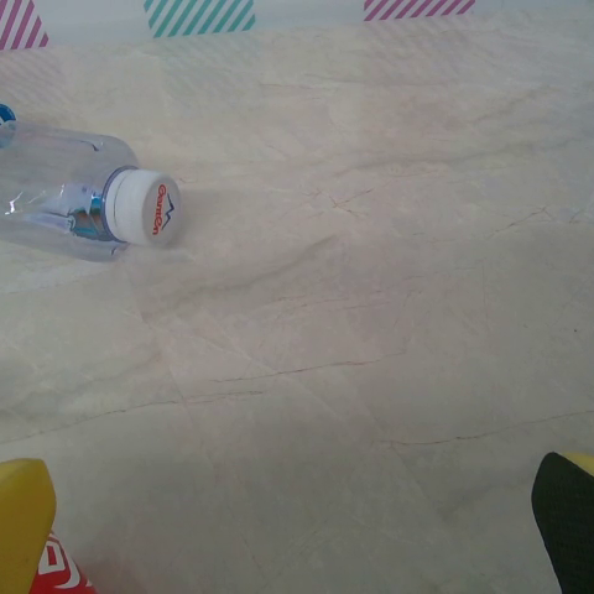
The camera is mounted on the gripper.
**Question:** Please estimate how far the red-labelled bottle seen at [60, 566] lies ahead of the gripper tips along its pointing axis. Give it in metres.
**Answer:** 0.017 metres

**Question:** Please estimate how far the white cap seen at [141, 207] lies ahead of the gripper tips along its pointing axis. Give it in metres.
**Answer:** 0.123 metres

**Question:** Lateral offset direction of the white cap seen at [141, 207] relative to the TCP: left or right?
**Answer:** left

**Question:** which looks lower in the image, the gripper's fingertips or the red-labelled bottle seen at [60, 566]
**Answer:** the red-labelled bottle seen at [60, 566]

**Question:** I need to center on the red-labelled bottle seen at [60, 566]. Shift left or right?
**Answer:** left

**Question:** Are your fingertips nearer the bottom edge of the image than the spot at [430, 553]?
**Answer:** no

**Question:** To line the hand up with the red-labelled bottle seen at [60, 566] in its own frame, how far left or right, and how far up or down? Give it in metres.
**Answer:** left: 0.063 metres; down: 0.051 metres

